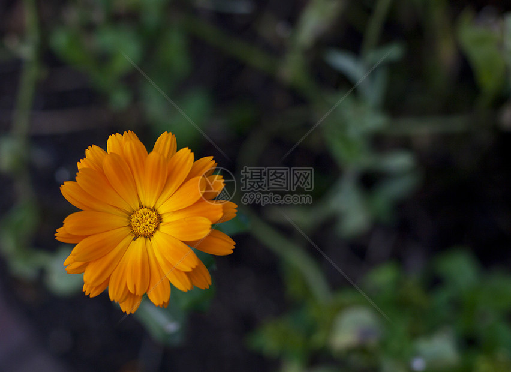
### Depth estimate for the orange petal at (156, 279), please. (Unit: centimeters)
19.0 centimetres

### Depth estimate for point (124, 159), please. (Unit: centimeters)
19.4 centimetres

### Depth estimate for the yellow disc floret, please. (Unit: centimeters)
21.4 centimetres

